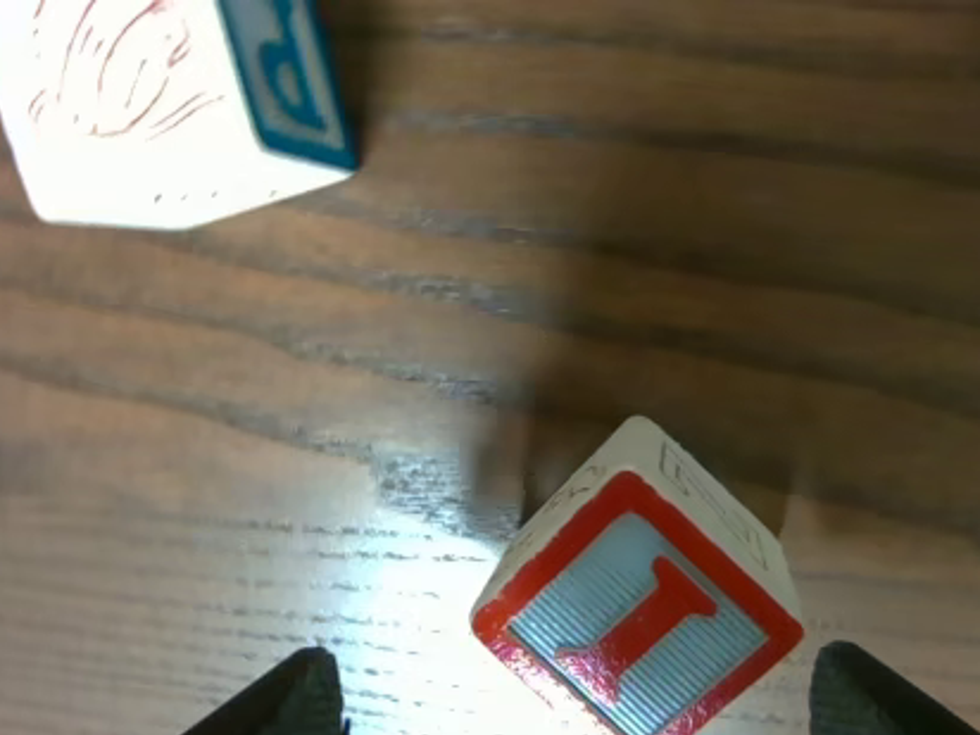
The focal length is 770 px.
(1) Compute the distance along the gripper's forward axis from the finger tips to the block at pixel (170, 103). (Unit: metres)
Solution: 0.022 m
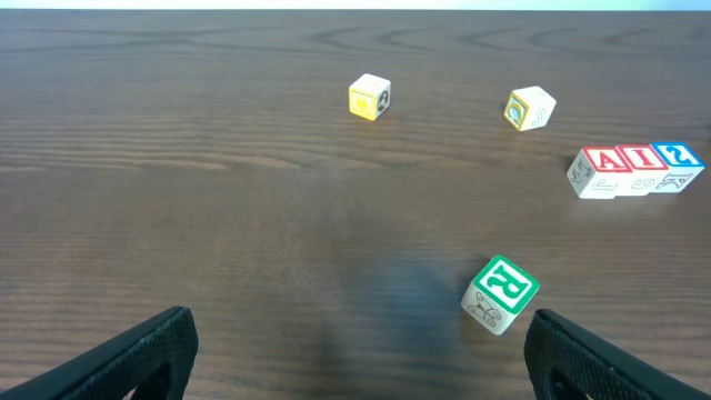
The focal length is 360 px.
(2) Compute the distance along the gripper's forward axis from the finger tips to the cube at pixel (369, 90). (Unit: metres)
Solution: 0.281 m
